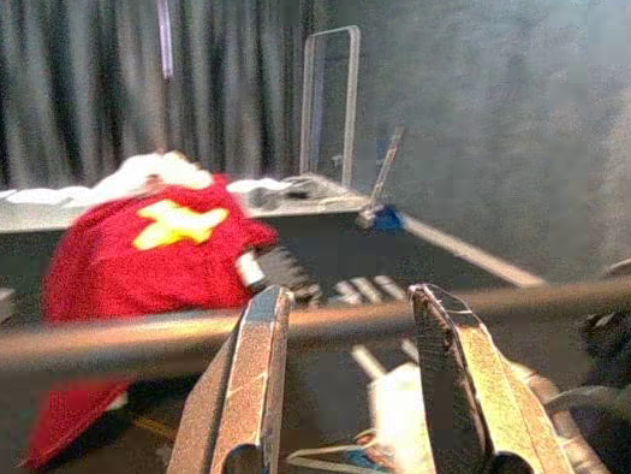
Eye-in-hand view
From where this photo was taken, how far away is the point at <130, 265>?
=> about 124.9 cm
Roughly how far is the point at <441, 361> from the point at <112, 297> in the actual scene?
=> about 120.2 cm
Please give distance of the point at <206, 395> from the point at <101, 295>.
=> about 120.5 cm
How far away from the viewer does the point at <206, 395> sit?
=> about 7.7 cm
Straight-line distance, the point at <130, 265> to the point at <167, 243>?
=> about 13.6 cm
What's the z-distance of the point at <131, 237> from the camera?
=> about 137.2 cm
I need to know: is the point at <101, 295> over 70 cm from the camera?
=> yes
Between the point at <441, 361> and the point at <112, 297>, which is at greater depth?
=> the point at <112, 297>
